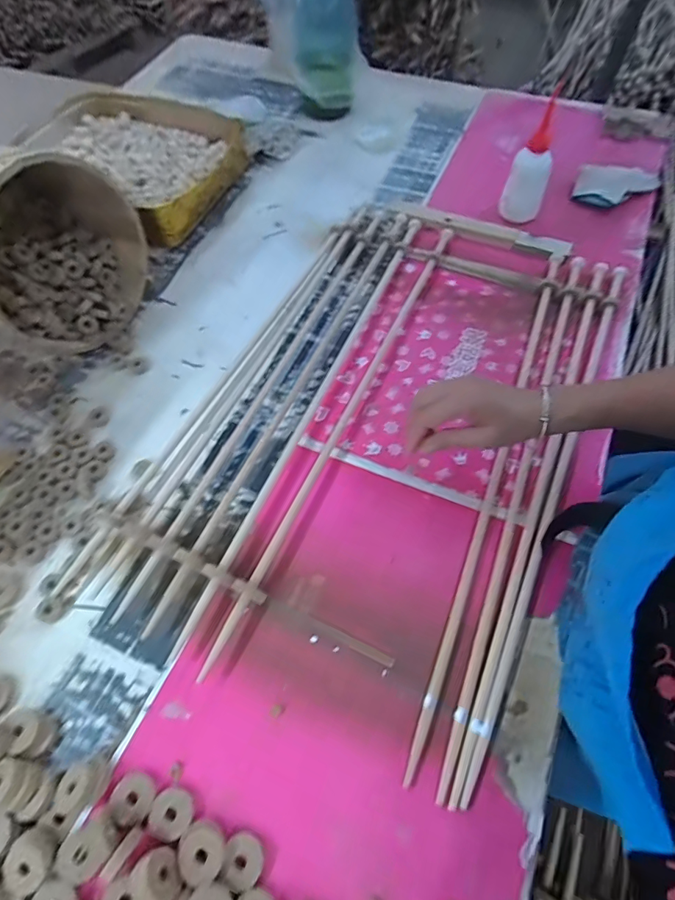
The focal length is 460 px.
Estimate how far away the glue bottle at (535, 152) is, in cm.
70.4
